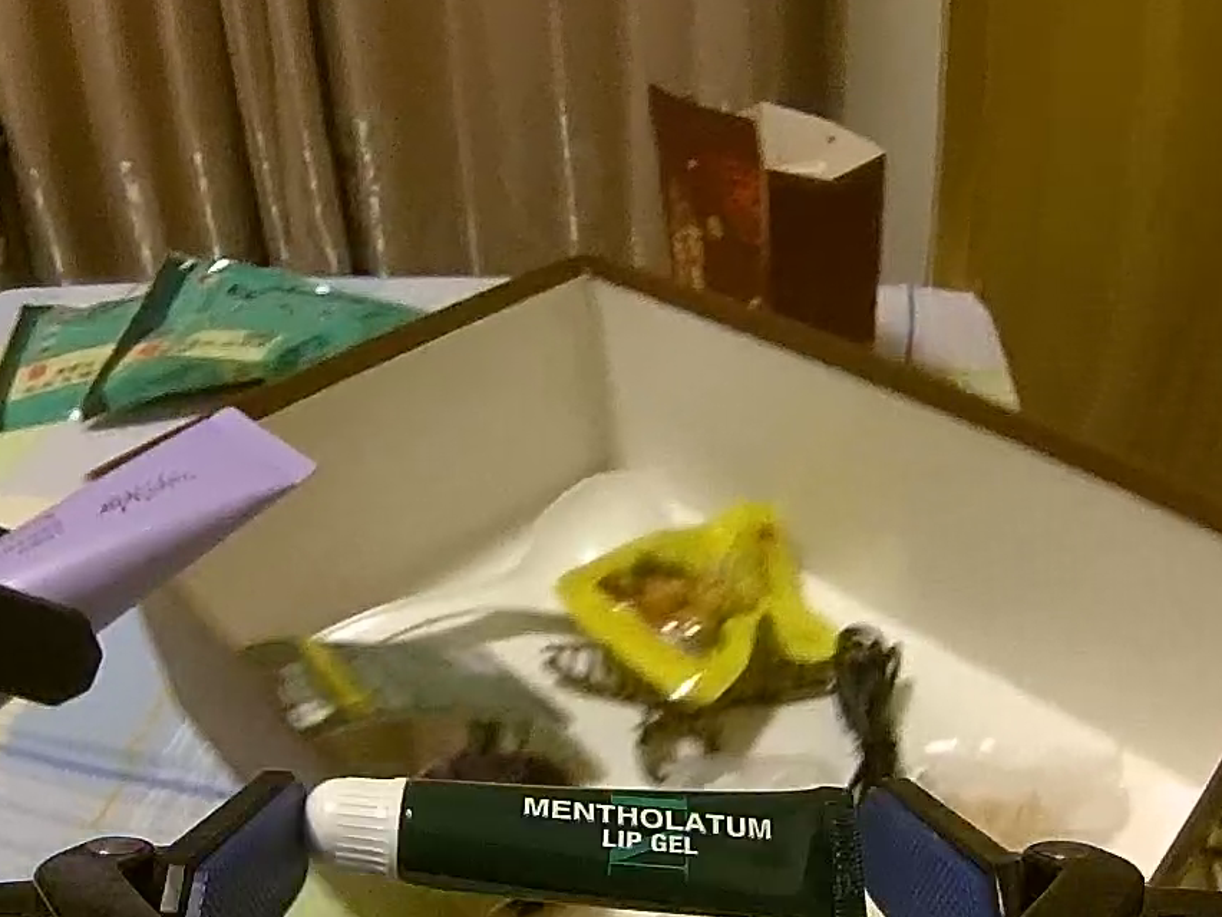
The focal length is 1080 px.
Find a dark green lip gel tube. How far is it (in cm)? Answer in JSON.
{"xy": [633, 848], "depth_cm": 13.8}
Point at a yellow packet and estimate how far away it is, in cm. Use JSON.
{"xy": [680, 603], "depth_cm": 38.6}
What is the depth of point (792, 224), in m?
0.462
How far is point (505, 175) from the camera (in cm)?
135.5
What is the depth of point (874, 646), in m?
0.368
